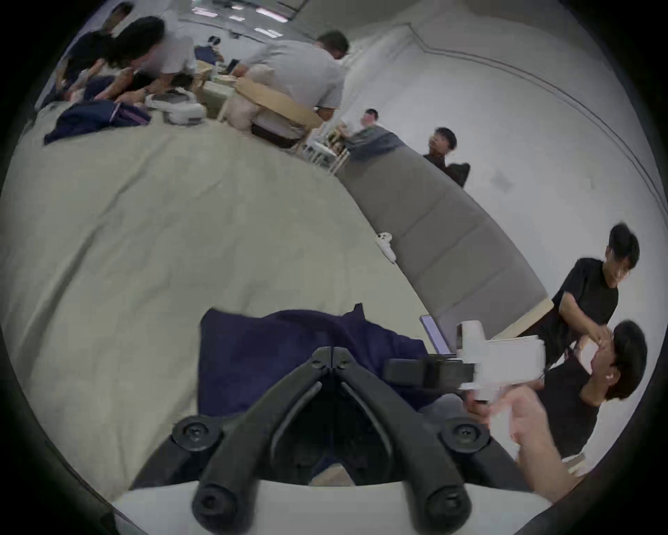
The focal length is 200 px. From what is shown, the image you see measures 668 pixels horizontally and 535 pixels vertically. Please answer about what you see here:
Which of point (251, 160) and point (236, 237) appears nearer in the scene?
point (236, 237)

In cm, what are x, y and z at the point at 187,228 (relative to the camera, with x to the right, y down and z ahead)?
(-23.6, -6.4, 25.8)

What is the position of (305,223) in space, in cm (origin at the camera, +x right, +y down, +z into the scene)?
(-7.3, -11.7, 50.0)

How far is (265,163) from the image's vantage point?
0.602 m

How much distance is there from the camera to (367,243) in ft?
2.228

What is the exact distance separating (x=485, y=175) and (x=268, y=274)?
2242 mm

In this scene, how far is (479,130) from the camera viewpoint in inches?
58.27

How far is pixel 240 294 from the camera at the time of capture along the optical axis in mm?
259

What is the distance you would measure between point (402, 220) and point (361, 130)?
59.2 cm

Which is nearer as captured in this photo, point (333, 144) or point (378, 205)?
point (378, 205)

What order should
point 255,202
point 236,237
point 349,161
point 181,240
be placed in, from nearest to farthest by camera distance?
point 181,240 < point 236,237 < point 255,202 < point 349,161

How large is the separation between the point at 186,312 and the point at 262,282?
12.9 cm

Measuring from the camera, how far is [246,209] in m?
0.383

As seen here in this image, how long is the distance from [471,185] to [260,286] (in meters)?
2.197

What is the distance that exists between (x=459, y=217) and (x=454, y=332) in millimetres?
388

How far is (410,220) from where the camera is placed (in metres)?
0.719

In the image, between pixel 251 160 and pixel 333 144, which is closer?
pixel 251 160

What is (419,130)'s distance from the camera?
2.095 meters

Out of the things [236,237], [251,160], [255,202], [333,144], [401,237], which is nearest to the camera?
[236,237]

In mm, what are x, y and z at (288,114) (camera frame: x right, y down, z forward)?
(-215, -718, 727)

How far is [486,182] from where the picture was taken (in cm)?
148.2

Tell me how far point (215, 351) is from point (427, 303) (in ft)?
2.135

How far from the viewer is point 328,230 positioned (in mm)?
556
